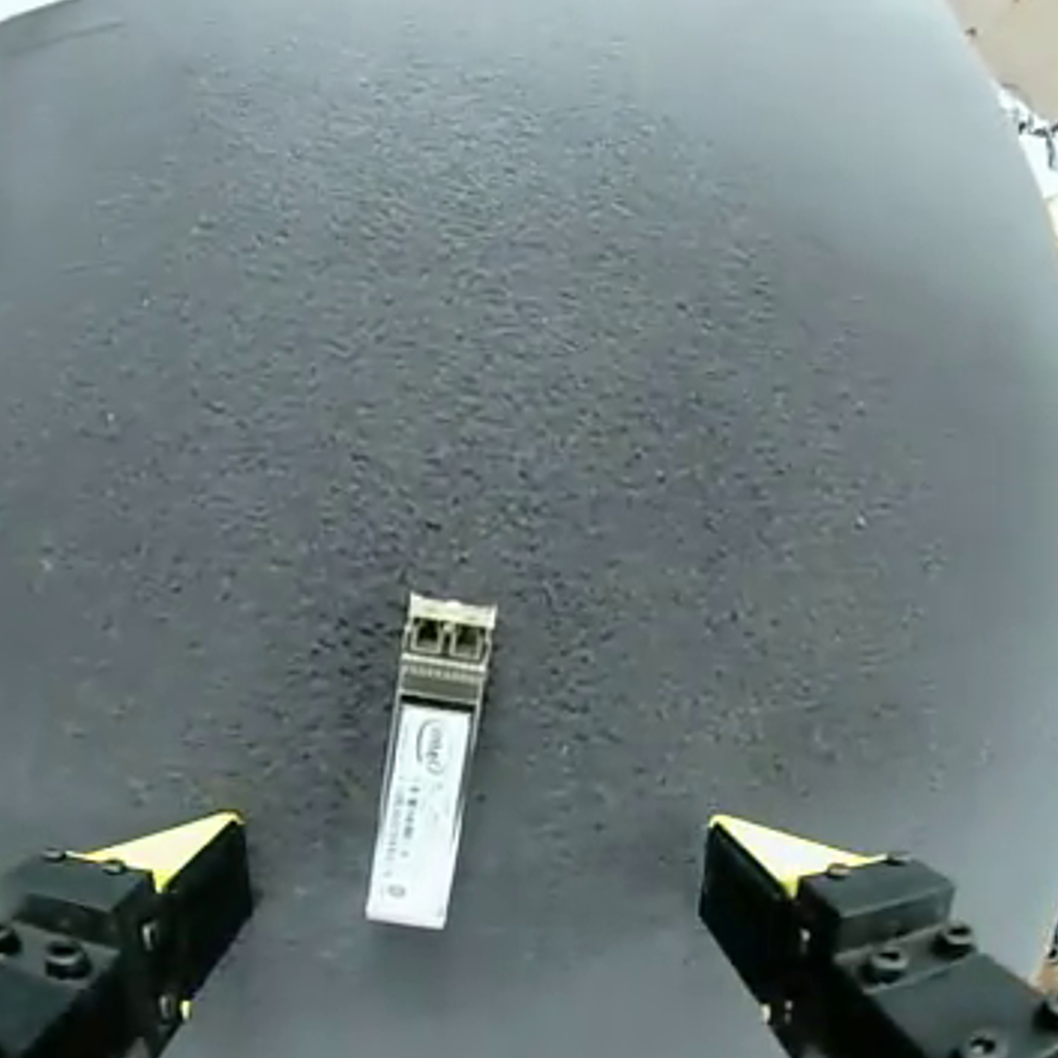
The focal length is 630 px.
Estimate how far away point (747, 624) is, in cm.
10.8
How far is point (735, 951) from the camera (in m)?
0.089
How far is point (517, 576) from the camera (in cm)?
10.6
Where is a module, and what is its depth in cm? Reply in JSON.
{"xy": [430, 801], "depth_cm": 9.5}
